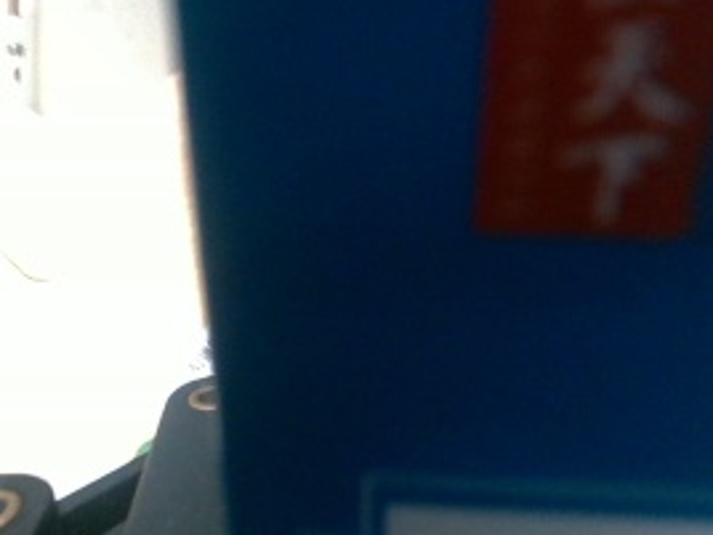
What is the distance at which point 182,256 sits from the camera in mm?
357

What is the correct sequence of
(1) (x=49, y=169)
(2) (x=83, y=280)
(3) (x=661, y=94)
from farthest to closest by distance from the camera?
1. (1) (x=49, y=169)
2. (2) (x=83, y=280)
3. (3) (x=661, y=94)

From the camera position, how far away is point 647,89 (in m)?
0.035

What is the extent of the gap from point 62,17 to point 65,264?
150 millimetres

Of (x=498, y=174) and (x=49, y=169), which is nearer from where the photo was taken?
(x=498, y=174)

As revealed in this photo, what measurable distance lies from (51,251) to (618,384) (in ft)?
1.107

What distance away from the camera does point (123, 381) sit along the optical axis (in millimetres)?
286

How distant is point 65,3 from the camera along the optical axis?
13.13 inches

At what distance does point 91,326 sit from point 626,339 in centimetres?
30.5

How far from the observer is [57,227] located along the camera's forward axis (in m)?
0.332

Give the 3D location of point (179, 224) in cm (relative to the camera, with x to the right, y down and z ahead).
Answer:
(-11.5, -2.8, 37.5)

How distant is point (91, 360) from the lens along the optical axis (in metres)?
0.287

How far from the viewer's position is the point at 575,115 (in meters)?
0.036

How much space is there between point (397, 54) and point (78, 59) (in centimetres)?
37.5

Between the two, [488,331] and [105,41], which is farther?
[105,41]

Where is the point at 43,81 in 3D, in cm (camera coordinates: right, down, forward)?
(-20.6, -12.3, 37.6)

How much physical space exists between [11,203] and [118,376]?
0.130 metres

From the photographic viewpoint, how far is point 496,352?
0.042 m

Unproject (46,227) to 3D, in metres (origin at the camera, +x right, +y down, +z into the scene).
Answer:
(-0.179, -0.023, 0.329)

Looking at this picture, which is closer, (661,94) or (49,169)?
(661,94)

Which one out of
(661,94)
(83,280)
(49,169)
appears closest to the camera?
(661,94)

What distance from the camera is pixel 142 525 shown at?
60mm
